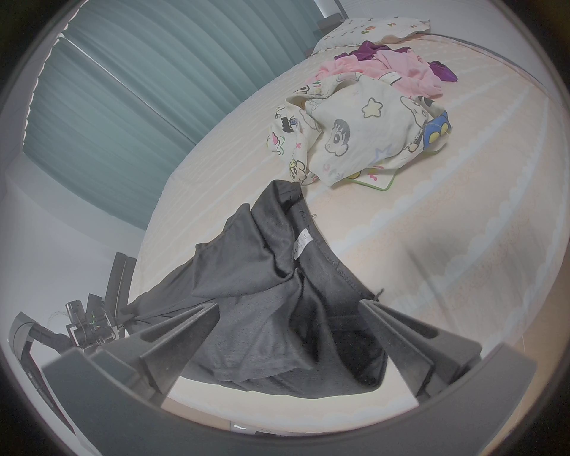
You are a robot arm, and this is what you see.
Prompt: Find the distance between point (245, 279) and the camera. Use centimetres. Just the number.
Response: 16.1

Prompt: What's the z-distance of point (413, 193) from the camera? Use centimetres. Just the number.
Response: 12.5

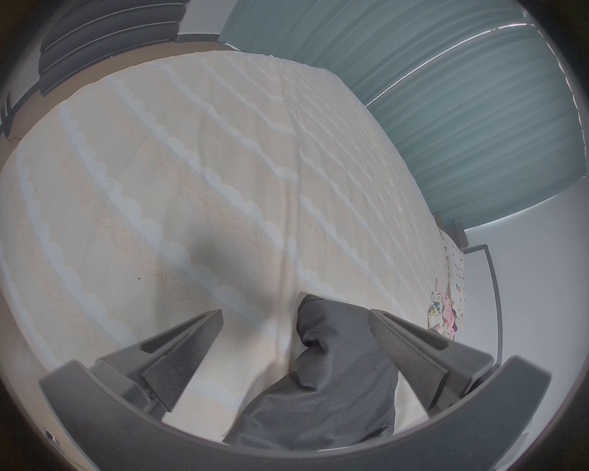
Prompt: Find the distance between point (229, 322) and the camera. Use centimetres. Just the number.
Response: 11.7

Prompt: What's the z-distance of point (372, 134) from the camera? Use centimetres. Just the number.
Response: 58.1

